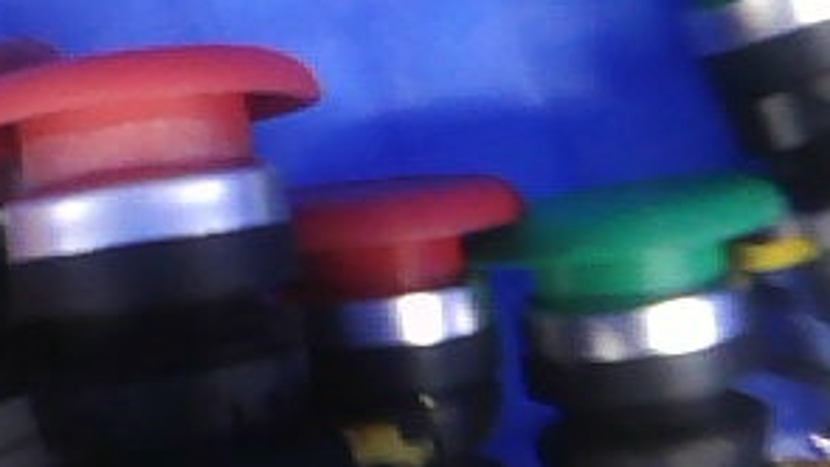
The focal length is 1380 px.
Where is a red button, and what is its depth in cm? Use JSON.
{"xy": [156, 111], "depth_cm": 12.9}
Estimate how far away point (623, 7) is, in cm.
18.1
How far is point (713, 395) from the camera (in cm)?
15.9
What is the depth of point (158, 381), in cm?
12.9
